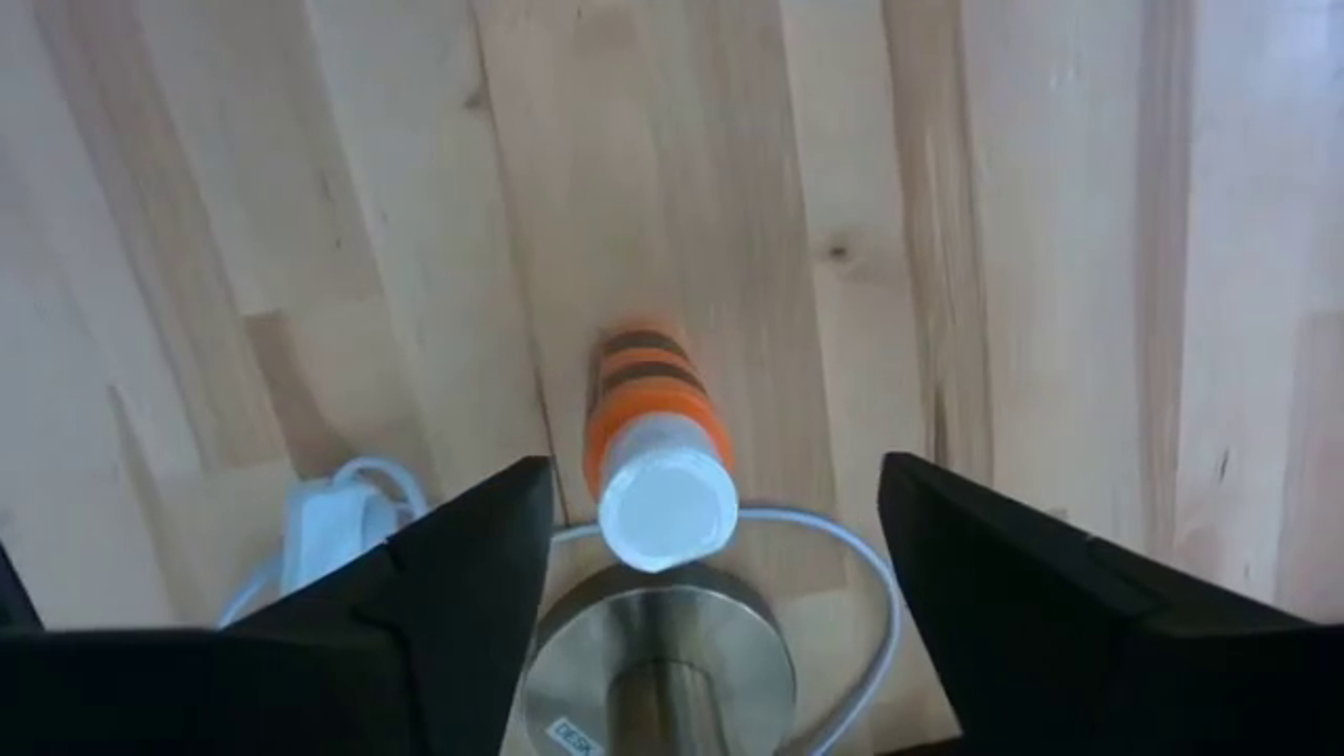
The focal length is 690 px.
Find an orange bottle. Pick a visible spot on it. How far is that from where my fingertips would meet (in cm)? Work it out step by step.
Where the fingertips would meet: pixel (735, 489), depth ≈ 10.9 cm
Orange bottle: pixel (656, 439), depth ≈ 13.4 cm
Ahead = object depth − fingertip depth = 13.4 − 10.9 = 2.5 cm
Right of the fingertips ≈ -1.3 cm
Down from the fingertips ≈ -0.6 cm
Total distance = √(ahead² + right² + down²) = √(2.5² + (-1.3)² + (-0.6)²) = 2.9 cm
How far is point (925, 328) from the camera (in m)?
0.23
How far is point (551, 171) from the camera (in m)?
0.20
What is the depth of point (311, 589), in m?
0.07
